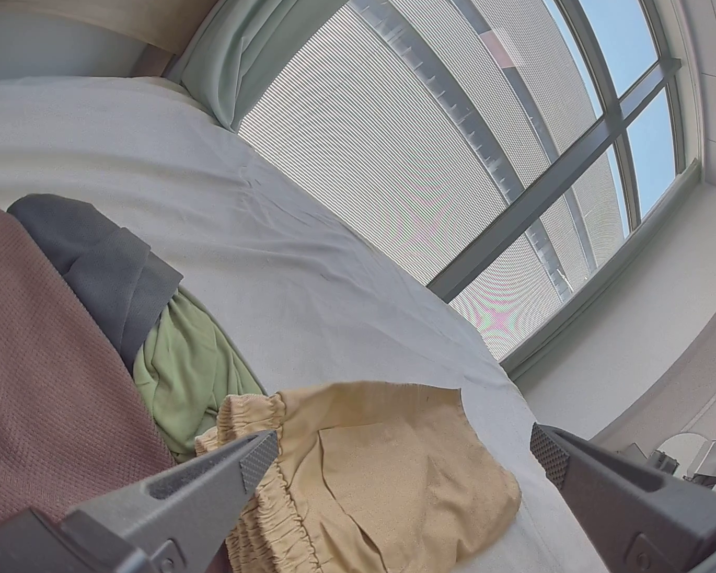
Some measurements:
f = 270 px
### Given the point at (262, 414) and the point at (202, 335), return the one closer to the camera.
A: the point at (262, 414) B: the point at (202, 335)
A

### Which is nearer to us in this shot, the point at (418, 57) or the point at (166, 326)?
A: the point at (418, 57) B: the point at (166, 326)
B

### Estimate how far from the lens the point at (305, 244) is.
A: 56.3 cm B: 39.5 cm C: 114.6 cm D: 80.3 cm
A

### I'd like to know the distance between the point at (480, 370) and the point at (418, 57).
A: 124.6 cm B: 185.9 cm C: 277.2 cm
A

